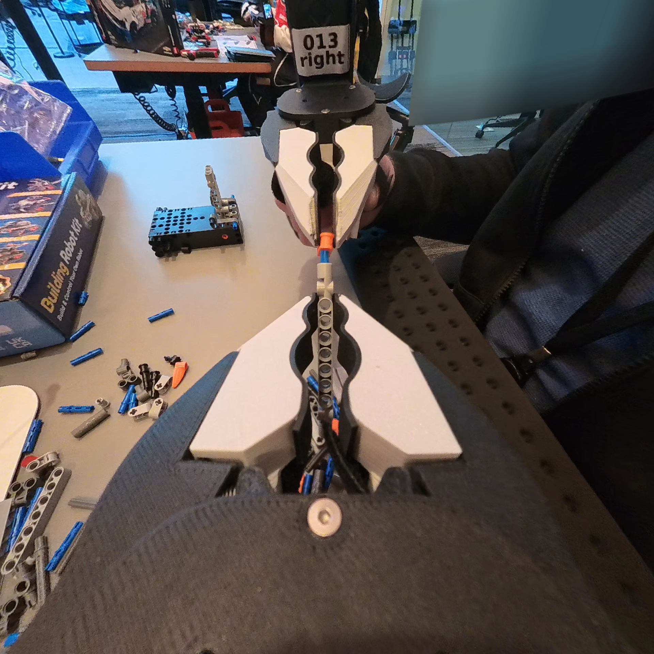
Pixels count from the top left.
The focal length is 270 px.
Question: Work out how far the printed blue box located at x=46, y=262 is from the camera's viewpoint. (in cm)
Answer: Somewhere near 25.0 centimetres.

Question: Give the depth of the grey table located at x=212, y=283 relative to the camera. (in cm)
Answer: The depth is 31.3 centimetres.

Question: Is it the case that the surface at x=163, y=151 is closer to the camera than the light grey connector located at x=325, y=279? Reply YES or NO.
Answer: NO

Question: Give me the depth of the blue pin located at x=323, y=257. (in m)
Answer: 0.141 metres.

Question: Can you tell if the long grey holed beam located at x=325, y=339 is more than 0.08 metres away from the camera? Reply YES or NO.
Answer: YES

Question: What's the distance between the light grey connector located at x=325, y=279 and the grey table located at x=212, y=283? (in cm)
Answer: I'd say 22.5 centimetres.

